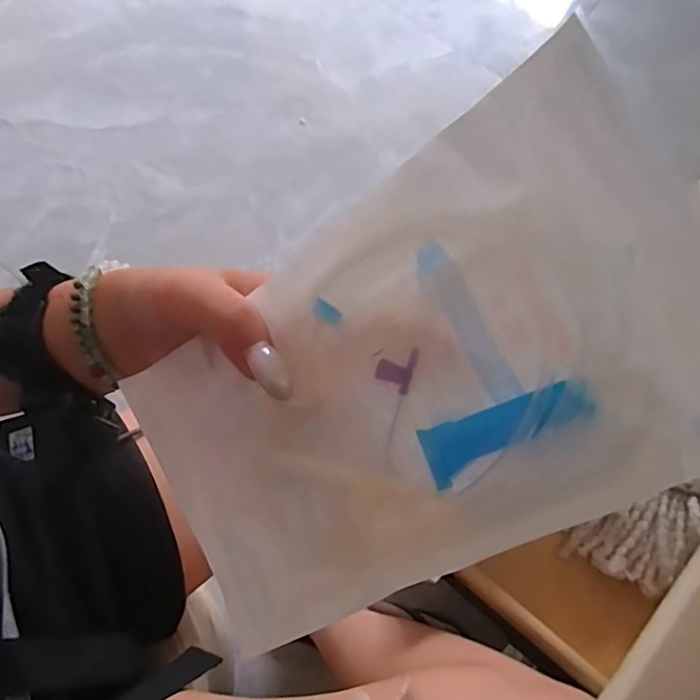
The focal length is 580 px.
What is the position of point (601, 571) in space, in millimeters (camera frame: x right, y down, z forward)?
(241, 216, 557)

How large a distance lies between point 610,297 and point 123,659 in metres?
0.399

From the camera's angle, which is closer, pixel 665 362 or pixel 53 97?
pixel 665 362

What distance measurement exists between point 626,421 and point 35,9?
1278mm

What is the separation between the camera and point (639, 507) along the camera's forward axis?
1.845ft

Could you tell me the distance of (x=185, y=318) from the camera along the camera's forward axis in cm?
21.4

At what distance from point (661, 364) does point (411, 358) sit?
0.070 meters

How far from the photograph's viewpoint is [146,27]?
1058 mm

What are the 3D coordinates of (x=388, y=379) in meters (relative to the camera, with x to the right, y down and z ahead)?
(0.012, 0.011, 0.192)

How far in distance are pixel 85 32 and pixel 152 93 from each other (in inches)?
8.52

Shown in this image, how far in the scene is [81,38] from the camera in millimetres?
1063

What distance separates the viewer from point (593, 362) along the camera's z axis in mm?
158

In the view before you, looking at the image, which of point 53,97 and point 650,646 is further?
point 53,97

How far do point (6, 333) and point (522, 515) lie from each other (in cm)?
25.4

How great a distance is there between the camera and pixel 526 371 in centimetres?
16.8

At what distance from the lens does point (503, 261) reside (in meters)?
0.172

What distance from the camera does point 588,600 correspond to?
56.3 centimetres

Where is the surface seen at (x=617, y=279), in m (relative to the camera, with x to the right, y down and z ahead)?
(0.069, -0.017, 0.157)

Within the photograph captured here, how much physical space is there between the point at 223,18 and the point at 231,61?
0.087 m

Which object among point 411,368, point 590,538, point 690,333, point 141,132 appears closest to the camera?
point 690,333

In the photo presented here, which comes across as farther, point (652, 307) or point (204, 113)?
point (204, 113)

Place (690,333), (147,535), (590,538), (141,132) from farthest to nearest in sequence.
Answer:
1. (141,132)
2. (590,538)
3. (147,535)
4. (690,333)

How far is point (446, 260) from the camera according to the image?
17.7 cm
